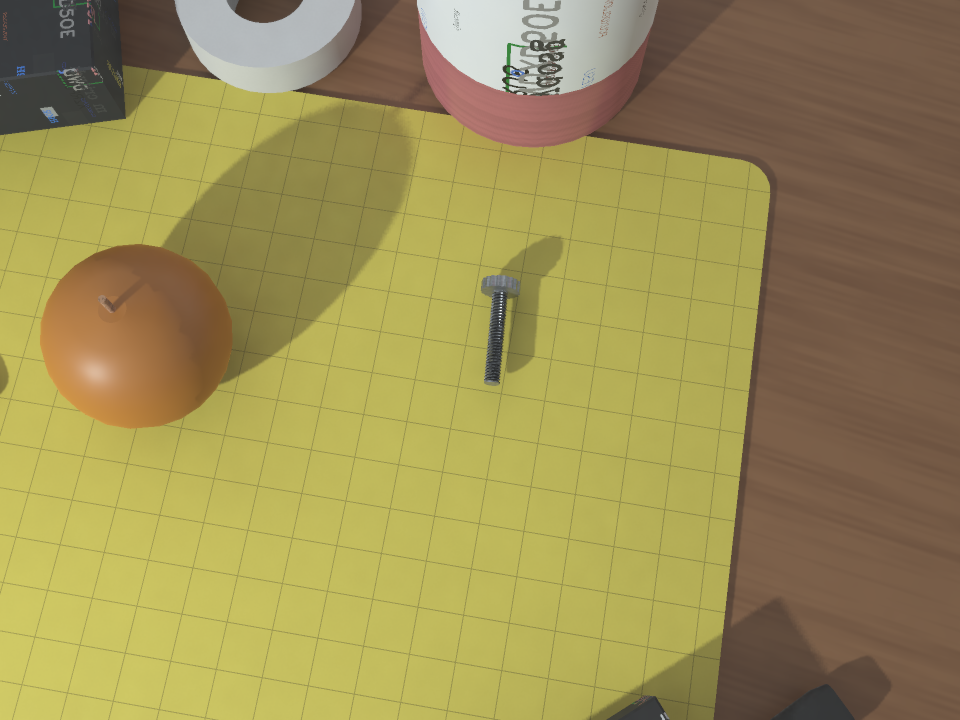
Query: What is the distance between the spot at (x=727, y=294) and the bolt at (x=497, y=321), measured point to point?
(A) 0.087m
(B) 0.050m
(C) 0.029m
Result: (A)
Query: Tell me the distance from the viewpoint to the bolt at (x=497, y=321).
(A) 0.409m
(B) 0.736m
(C) 0.227m
Result: (A)
Query: I need to know which is nearer the camera, the spot at (x=727, y=294) or the spot at (x=61, y=329).
(A) the spot at (x=61, y=329)
(B) the spot at (x=727, y=294)
Result: (A)
Query: Quick check: how far is the spot at (x=37, y=272) from the spot at (x=55, y=269)? Measure in m.
Result: 0.007m.
Query: Find the distance between the spot at (x=37, y=272) and the camera.
(A) 0.902m
(B) 0.425m
Result: (B)
Query: how far away is the spot at (x=246, y=33) from the camera in this shot
(A) 0.239m
(B) 0.431m
Result: (B)
Query: If you measured straight from the spot at (x=246, y=33) to the spot at (x=61, y=329) with a ruler, what would you get?
(A) 0.519m
(B) 0.074m
(C) 0.270m
(D) 0.141m
Result: (D)
Query: The spot at (x=866, y=102) to the spot at (x=62, y=6), how far?
(A) 0.307m
(B) 0.874m
(C) 0.518m
(D) 0.182m
Result: (A)
